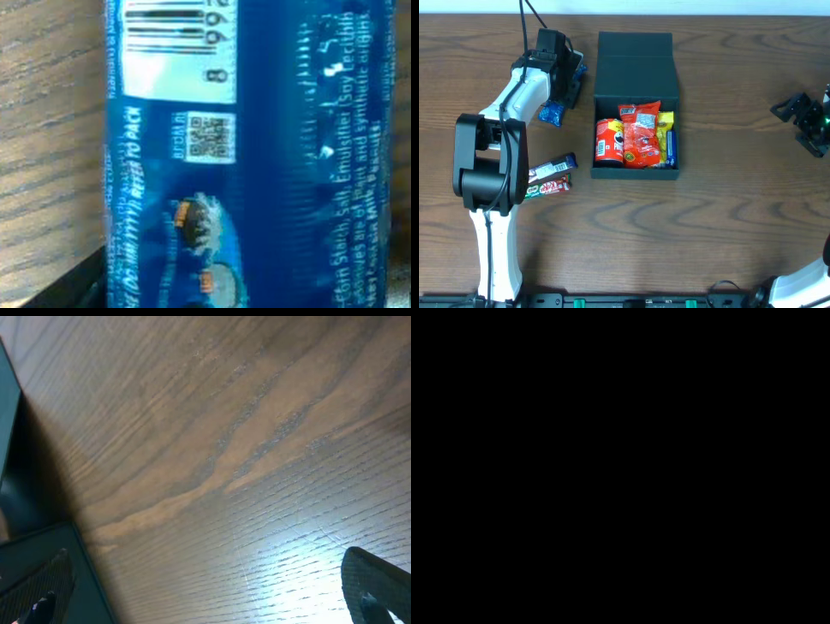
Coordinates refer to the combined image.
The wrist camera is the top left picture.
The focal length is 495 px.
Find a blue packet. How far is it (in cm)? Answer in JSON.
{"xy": [254, 124], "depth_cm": 5.9}
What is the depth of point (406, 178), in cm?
10.0
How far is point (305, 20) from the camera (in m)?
0.060
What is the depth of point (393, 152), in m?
0.100
